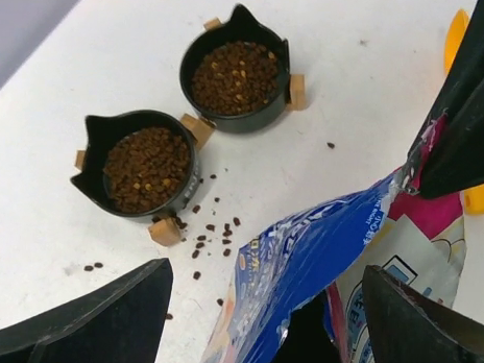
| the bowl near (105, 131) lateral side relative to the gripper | left |
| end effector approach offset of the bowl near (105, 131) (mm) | 286 |
